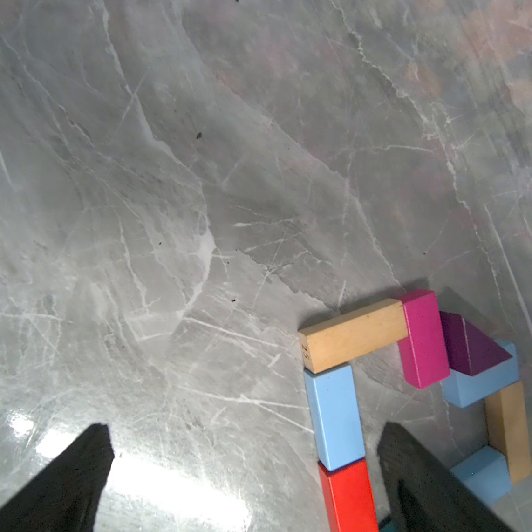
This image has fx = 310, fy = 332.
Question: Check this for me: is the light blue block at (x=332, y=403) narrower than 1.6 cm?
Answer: Nope.

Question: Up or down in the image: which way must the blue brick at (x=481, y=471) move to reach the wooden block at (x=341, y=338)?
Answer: up

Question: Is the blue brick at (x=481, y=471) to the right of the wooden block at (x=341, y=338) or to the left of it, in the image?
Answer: right

